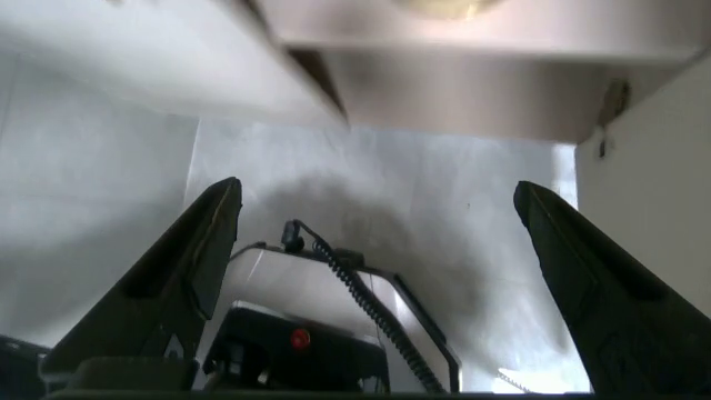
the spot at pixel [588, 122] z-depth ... 53 cm.
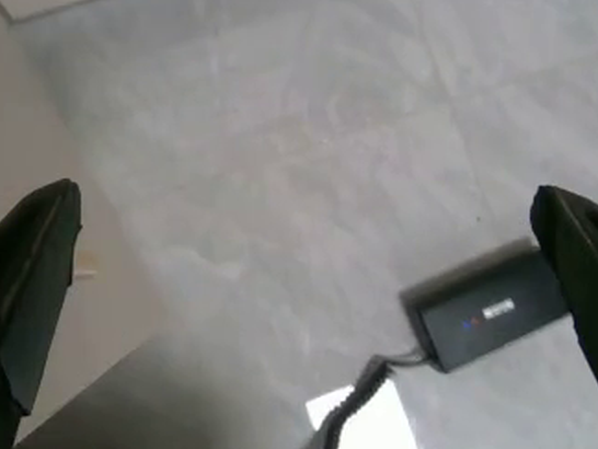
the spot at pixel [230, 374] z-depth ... 78 cm.
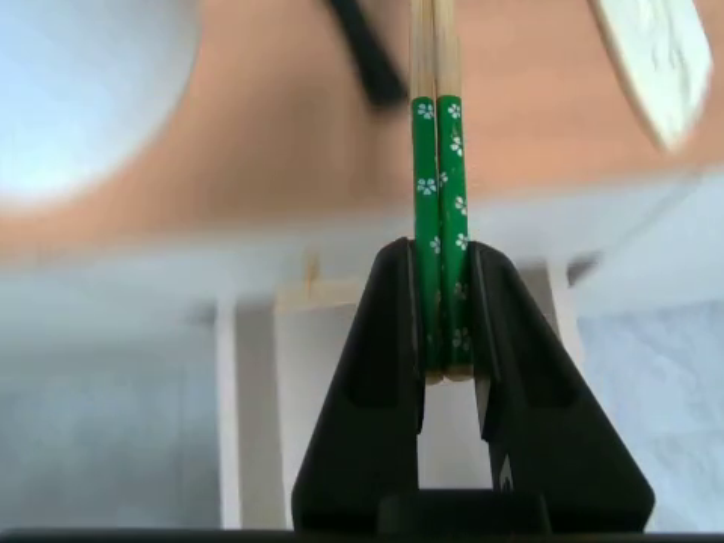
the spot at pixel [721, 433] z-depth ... 85 cm.
